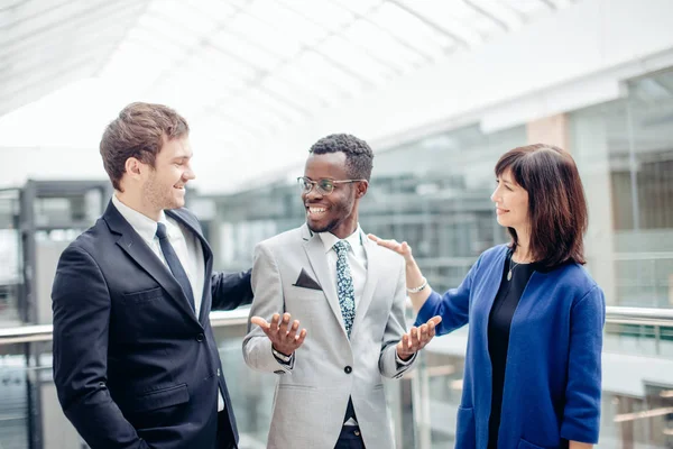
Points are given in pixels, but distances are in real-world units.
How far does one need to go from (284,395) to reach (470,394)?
63 centimetres

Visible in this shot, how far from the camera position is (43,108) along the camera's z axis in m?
14.6

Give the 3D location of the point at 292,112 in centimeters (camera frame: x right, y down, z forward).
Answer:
(-123, -311, 1902)

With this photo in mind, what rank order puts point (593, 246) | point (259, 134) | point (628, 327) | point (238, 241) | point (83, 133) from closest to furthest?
point (628, 327) → point (593, 246) → point (83, 133) → point (259, 134) → point (238, 241)

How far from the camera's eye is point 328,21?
1370 centimetres

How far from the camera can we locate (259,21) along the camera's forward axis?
1493 centimetres

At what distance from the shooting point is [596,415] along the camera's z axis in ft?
6.61

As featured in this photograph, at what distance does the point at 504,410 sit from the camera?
7.06 feet

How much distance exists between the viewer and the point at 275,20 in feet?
47.8

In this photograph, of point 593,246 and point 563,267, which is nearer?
point 563,267

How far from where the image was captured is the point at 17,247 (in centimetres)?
919

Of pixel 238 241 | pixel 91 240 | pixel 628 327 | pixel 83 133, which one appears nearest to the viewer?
pixel 91 240

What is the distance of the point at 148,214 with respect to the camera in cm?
217

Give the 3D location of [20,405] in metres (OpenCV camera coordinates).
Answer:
(-1.44, 0.83, 3.12)

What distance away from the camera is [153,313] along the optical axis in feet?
6.67

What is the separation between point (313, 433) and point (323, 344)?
0.28 metres

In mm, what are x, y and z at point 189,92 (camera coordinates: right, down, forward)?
(-4468, -3993, 20688)

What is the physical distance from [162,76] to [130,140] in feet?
62.5

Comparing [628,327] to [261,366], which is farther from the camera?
[628,327]

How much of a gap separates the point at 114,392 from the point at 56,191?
376 inches

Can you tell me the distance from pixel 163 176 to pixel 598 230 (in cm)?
991

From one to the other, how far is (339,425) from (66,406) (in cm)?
82

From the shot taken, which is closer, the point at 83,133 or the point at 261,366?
the point at 261,366
